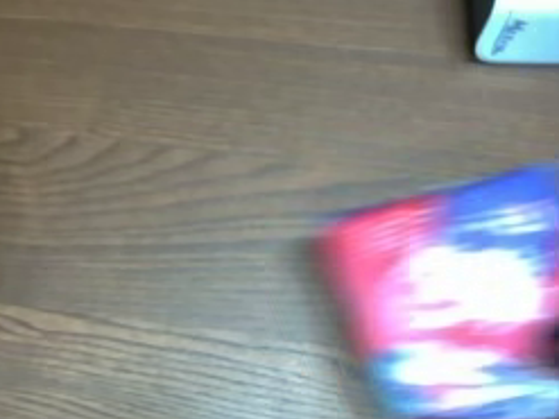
Question: Estimate the distance that separates the surface at (132,257) and the surface at (28,195). Roughly is fine.
Answer: roughly 82 mm

Question: what is distance of the surface at (345,259) to the camera
Roughly is fine.
Answer: roughly 431 mm

Question: What distance separates the surface at (28,195) from the camera? Roughly is fine.
Answer: roughly 468 mm

Question: Check which of the surface at (426,417) and the surface at (435,75) is farther from the camera.
Answer: the surface at (435,75)

Question: Compute the depth of the surface at (236,109) in camera coordinates. Roughly is fine.
Answer: roughly 512 mm

Question: What is the distance between the camera and the surface at (114,304)? Roughly is fine.
Answer: roughly 451 mm

Question: What's the camera depth reading for the surface at (132,257)? Roughly is fine.
Answer: roughly 464 mm

Question: Straight-line distance, the surface at (114,304) to the surface at (345,259)? Roughly is fine.
Answer: roughly 143 mm

